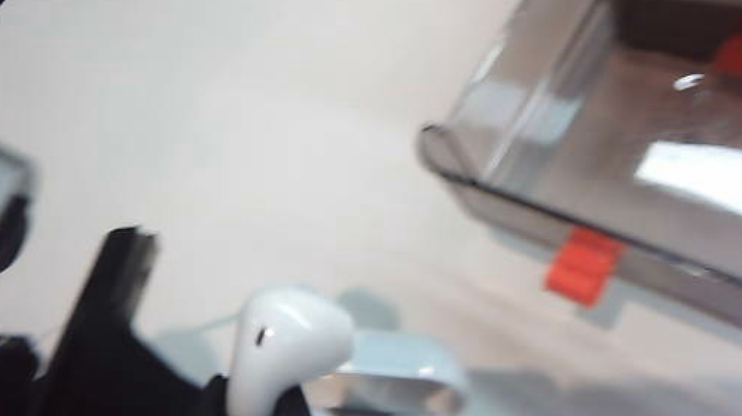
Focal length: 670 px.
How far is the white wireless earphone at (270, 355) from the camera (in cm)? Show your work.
Physical size ≈ 1.9 cm
Edge pixels: (226, 398), (329, 301)
Size in pixels = sqrt((329 - 226)^2 + (398 - 301)^2) = 141 px
Distance = focal length * physical size / size in pixels = 670 * 1.9 / 141 = 9.0 cm
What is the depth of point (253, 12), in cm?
50.6
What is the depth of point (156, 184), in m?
0.45
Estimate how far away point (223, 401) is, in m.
0.09
